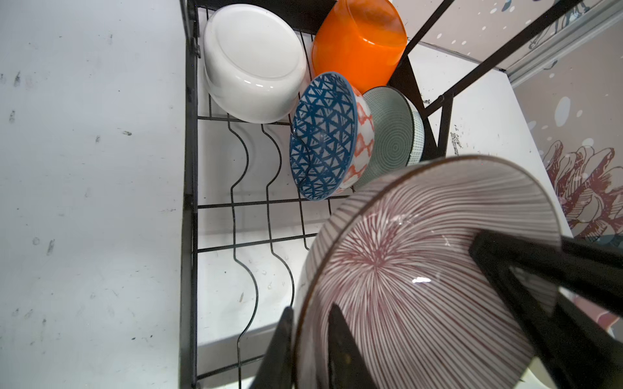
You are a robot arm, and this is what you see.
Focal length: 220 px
Give the pixel coordinates of the round brown-striped ceramic bowl. Answer "unknown" if you can't see it.
<404, 269>
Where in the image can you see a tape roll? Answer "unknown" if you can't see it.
unknown
Where in the image can you see an upturned white round bowl? Answer "unknown" if you can't see it.
<252, 57>
Is a squarish orange plastic bowl visible? Return a boolean.
true
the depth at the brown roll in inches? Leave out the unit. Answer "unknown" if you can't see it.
unknown
Give a pixel on a grey-green patterned bowl, and its distance along the optical axis in inches. Answer "unknown" if you can't see it.
<391, 135>, 9.1 inches
